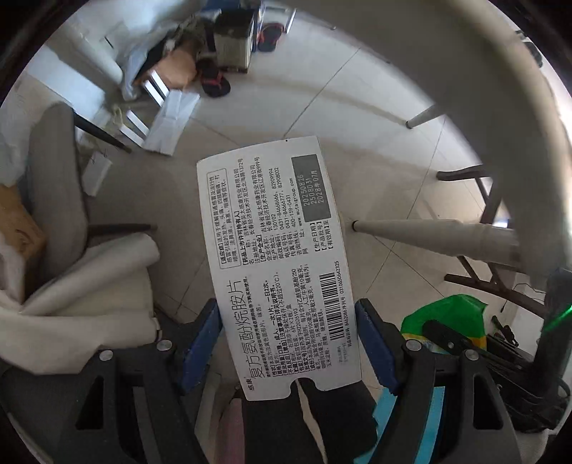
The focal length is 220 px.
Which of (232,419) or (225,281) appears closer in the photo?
(225,281)

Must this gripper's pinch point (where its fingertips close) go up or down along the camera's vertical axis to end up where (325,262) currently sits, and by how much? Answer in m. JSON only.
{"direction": "up", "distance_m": 0.023}

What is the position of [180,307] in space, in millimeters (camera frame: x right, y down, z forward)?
(-400, 242, 715)

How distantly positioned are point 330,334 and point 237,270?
66 millimetres

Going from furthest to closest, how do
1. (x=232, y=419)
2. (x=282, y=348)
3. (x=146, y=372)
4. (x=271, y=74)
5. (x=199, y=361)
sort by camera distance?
(x=271, y=74) → (x=232, y=419) → (x=282, y=348) → (x=199, y=361) → (x=146, y=372)

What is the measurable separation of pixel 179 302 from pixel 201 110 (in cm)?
72.1

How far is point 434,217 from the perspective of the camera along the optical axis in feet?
2.823

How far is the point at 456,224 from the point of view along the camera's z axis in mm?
335

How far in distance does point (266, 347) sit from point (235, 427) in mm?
737

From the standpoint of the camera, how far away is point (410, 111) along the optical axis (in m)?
0.802

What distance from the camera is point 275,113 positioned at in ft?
2.342

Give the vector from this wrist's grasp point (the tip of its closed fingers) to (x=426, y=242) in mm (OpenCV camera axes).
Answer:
(301, -34, 280)

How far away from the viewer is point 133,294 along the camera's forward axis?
503 mm

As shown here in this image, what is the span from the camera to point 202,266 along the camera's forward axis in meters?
0.719

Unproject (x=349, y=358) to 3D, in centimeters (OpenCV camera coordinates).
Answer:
(3.8, 7.2, 11.8)

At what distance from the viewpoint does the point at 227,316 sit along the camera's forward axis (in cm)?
12.1

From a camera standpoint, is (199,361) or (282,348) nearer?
(199,361)

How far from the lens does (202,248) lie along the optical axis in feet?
2.344

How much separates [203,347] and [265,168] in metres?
0.102

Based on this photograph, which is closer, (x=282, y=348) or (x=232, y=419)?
(x=282, y=348)

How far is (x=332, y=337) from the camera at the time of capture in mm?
119

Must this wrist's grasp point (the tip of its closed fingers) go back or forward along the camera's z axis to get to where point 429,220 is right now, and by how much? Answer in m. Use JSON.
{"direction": "forward", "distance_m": 0.291}

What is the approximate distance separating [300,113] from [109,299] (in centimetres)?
87.1

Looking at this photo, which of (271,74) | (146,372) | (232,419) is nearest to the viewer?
(146,372)

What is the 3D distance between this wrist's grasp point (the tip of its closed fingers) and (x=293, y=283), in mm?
15

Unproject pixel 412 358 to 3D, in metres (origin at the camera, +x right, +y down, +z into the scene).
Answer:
(0.048, 0.045, 0.066)

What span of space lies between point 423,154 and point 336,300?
3.389 feet
